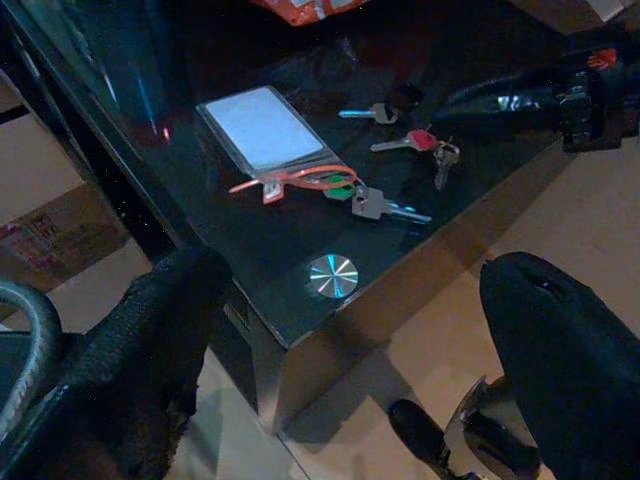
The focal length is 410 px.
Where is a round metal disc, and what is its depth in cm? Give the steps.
Location: (334, 274)
Edges: (309, 276), (357, 276)
Apparent span = 357 - 309 = 48 px
Physical span: about 3.1 cm
Depth = focal length * physical span / apparent span = 410 * 3.1 / 48 = 26.5 cm
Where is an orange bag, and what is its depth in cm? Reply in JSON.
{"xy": [296, 17], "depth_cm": 36.6}
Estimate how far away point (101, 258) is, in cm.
82.5
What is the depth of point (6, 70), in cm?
65.5
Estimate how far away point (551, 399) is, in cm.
7.3
